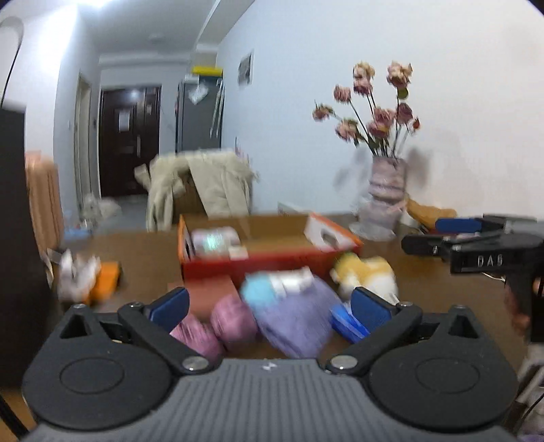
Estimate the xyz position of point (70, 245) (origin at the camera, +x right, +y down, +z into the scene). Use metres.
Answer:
(-0.534, 0.051, 0.518)

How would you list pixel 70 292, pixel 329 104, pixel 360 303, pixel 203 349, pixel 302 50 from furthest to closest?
pixel 302 50
pixel 329 104
pixel 70 292
pixel 203 349
pixel 360 303

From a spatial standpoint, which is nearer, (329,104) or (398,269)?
(398,269)

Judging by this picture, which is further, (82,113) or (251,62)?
(82,113)

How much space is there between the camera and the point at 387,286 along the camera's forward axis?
0.357 metres

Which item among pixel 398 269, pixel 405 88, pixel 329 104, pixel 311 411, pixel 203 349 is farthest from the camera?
pixel 329 104

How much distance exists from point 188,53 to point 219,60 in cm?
111.2

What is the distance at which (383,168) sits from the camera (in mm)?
792

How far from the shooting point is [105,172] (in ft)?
12.538

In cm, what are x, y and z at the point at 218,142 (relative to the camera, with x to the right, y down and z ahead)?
(-65.6, -104.8, 301.2)

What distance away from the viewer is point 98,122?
3.488 meters

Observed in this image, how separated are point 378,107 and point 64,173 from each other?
3096mm

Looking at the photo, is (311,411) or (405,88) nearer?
(311,411)

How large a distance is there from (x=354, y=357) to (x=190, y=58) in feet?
15.127

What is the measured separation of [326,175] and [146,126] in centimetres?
399.4

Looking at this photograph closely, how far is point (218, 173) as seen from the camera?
1.216 meters

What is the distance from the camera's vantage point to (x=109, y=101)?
3.454 meters

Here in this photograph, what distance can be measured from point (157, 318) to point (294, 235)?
0.568 meters

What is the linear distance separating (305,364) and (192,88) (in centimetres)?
323.5

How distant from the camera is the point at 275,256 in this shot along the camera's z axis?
0.398 metres

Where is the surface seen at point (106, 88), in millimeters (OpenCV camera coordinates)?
(-2942, -2458, 3329)

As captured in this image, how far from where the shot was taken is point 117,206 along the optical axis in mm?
3279

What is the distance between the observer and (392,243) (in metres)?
0.656
